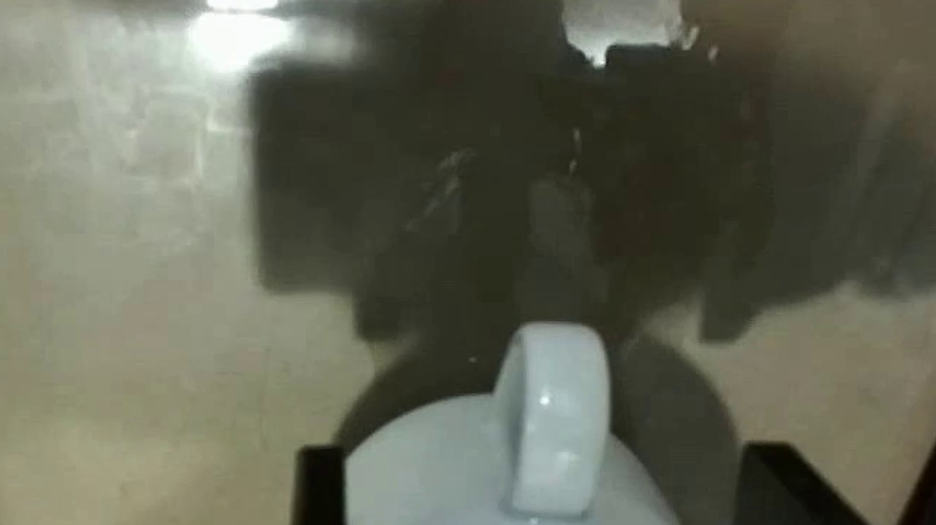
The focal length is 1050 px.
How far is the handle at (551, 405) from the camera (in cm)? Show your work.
Physical size ≈ 3.0 cm
Endpoints: (551, 323), (551, 517)
Size in the image = 517 - 323 = 194 px
Distance = focal length × physical size / size in the image = 1050 × 3.0 / 194 = 16.2 cm
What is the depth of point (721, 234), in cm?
20.6
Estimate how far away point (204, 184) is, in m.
0.203
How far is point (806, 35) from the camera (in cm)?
18.8
